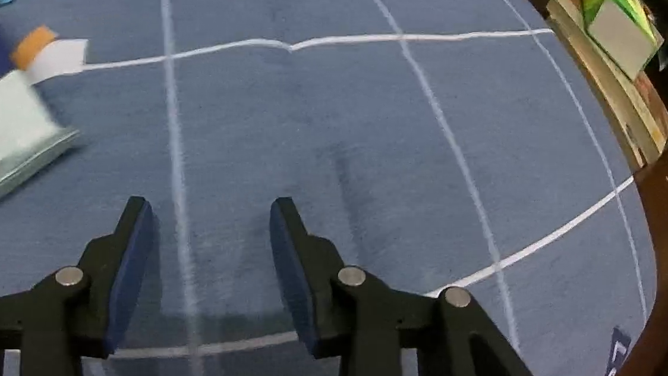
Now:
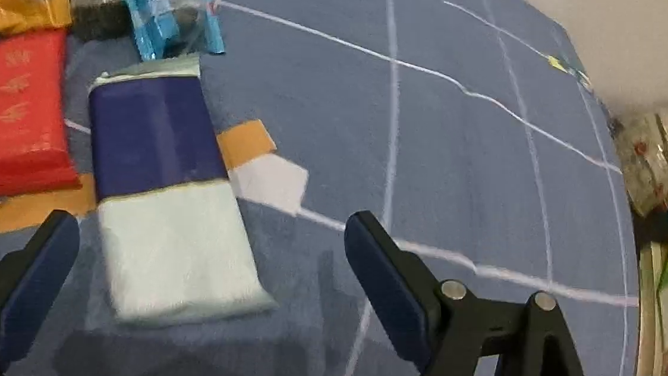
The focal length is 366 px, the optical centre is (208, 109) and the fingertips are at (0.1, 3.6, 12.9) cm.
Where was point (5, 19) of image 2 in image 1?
out of view
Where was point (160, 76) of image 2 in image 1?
out of view
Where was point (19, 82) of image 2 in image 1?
out of view
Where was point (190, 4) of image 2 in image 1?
out of view
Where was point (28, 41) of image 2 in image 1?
out of view
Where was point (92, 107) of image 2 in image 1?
out of view
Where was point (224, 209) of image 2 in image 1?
[14, 87]
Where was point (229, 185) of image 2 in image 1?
[17, 72]
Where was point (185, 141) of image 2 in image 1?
out of view
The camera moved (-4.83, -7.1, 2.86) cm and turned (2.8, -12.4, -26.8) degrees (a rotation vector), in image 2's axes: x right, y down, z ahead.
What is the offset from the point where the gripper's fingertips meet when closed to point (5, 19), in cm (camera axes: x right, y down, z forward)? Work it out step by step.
In image 1: out of view, so can't triangulate
Depth by eye ≈ 20.0 cm
Right of the camera ≈ -12.9 cm
Down from the camera ≈ -5.7 cm
Offset = (right, down, depth) - fingertips = (-12.9, -5.7, 20.0) - (0.1, 3.6, 12.9) = (-13.0, -9.3, 7.1) cm
Between the fingers? no
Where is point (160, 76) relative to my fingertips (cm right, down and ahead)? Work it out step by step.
In image 1: out of view, so can't triangulate
Depth by eye ≈ 17.5 cm
Right of the camera = (x - centre x) × depth / focal length = (160 - 208) × 17.5 / 366 = -2.3 cm
Down from the camera = (y - centre y) × depth / focal length = (76 - 109) × 17.5 / 366 = -1.6 cm
Offset = (right, down, depth) - fingertips = (-2.3, -1.6, 17.5) - (0.1, 3.6, 12.9) = (-2.4, -5.2, 4.6) cm
Between the fingers? no
